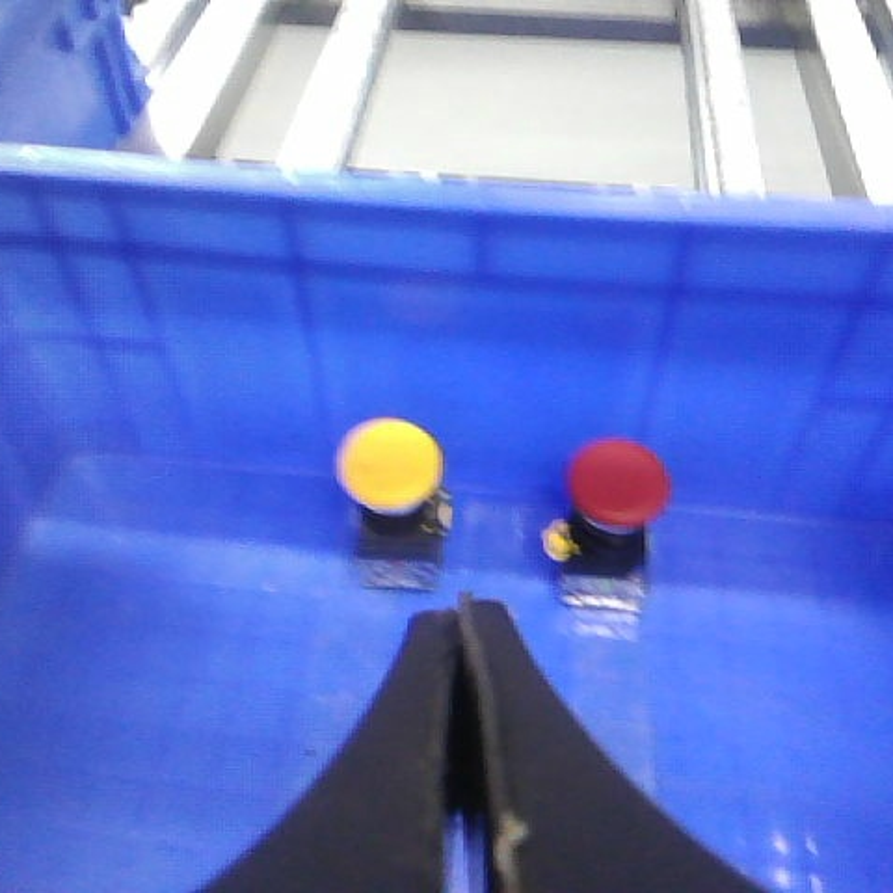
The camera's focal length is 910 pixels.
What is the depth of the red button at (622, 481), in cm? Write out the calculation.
Physical size ≈ 3.6 cm
Opposite edges: (568, 481), (668, 481)
Apparent size = 668 − 568 = 100 px
Depth = focal length × physical size ÷ apparent size = 910 × 3.6 ÷ 100 = 32.8 cm
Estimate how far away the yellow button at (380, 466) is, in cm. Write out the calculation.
Physical size ≈ 3.8 cm
Opposite edges: (337, 466), (441, 466)
Apparent size = 441 − 337 = 104 px
Depth = focal length × physical size ÷ apparent size = 910 × 3.8 ÷ 104 = 33.2 cm
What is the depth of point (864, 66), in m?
0.66
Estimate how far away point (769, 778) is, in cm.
32.6
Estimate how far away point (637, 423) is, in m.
0.37
